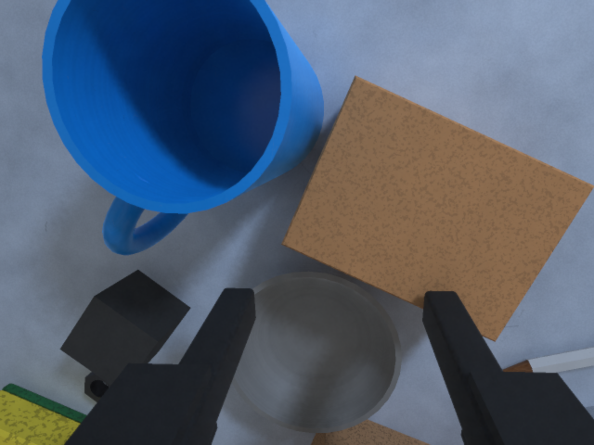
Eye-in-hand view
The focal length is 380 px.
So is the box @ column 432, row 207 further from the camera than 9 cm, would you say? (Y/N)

Y

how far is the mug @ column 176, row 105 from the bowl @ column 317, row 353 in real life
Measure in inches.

6.0 in

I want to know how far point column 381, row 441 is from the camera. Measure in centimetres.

21.4 cm

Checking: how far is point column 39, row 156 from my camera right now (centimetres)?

22.3 cm

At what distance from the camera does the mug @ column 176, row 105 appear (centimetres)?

18.4 cm

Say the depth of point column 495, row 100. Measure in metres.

0.178 m

